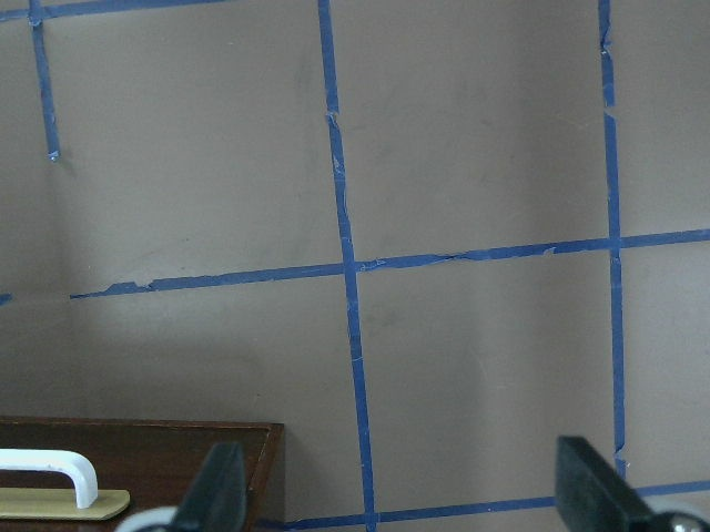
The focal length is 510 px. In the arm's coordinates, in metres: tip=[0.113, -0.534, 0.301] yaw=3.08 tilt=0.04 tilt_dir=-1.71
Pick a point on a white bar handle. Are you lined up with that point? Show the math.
White bar handle: at (68, 462)
Going straight down, the gripper lands at: (371, 313)
Gap right in the image ≈ -0.187 m
Gap up in the image ≈ -0.064 m
Image right, in the arm's axes = (cos(yaw), sin(yaw)) = (cos(3.08), sin(3.08)) = (-0.998, 0.062)
Image up, in the arm's axes = (-sin(yaw), cos(yaw)) = (-0.062, -0.998)
Move = gap right × image right + gap up × image up = -0.187 × (-0.998, 0.062) + (-0.064) × (-0.062, -0.998) = (0.191, 0.052) m
New position = tip + move = (0.113, -0.534) + (0.191, 0.052) = (0.304, -0.482) m
Length of the move = √(0.191² + 0.052²) = 0.198 m
Lined up (within 0.02 m)? 0.198 ≥ 0.02, so no
